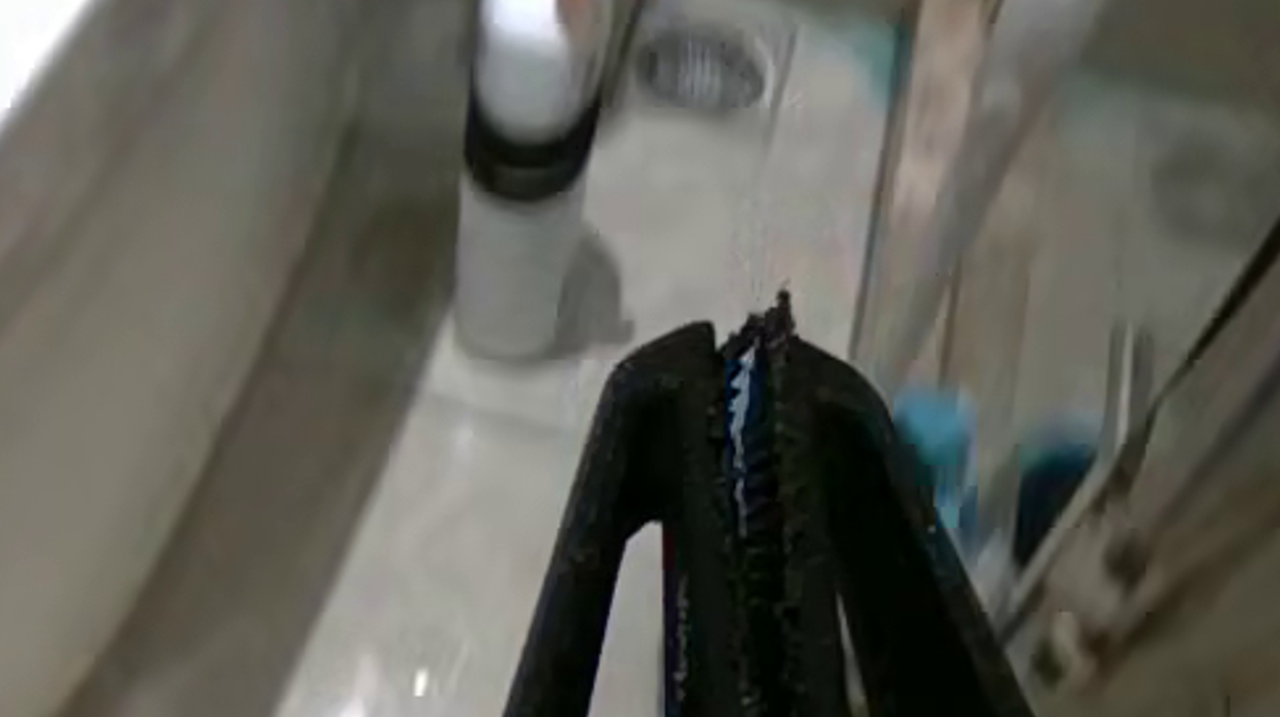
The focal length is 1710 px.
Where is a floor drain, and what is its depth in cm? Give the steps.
Location: (703, 66)
Endpoints: (638, 59), (767, 81)
Apparent span = √((767 - 638)² + (81 - 59)²) = 131 px
Physical span ≈ 7.9 cm
Distance from the camera = focal length × physical span / apparent span = 1710 × 7.9 / 131 = 103.1 cm
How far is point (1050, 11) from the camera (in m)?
0.458
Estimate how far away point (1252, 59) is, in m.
0.985
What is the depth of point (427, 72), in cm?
100.6
